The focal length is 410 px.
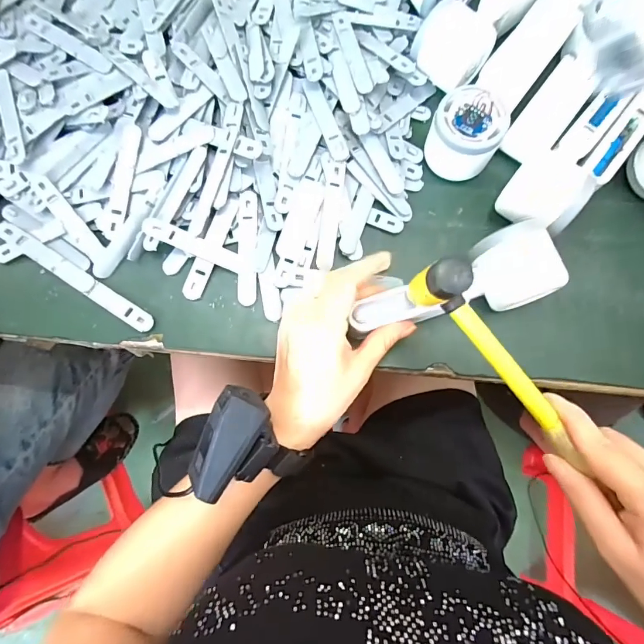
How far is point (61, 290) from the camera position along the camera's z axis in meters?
0.34

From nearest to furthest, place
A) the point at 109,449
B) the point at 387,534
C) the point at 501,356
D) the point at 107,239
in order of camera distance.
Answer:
the point at 501,356, the point at 387,534, the point at 107,239, the point at 109,449

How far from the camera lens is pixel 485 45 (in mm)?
361

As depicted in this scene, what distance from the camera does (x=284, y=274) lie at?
33.4 cm

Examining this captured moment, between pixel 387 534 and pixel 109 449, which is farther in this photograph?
pixel 109 449

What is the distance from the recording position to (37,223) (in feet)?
1.13

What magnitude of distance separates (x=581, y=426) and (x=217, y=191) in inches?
12.23

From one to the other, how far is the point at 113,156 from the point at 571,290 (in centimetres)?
40.1

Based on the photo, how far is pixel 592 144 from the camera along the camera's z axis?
0.34 m

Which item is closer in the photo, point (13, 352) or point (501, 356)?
point (501, 356)

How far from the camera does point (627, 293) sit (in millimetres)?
346

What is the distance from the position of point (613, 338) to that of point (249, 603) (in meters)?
0.34

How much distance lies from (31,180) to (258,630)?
37.2cm

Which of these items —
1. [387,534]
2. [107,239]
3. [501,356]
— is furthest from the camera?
[107,239]

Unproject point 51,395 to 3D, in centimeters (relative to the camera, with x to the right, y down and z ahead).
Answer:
(-33.7, 9.2, 50.6)

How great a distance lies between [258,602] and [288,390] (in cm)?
12.6

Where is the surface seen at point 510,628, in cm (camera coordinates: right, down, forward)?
(8.5, 13.8, 18.3)

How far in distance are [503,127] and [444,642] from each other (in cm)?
34.4

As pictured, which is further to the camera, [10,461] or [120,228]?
[10,461]

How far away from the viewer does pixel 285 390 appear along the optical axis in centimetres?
28.6

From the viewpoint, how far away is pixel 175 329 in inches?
13.08

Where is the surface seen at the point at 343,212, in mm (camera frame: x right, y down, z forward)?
(18, -94, 348)

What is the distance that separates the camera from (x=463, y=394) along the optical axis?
1.557 feet
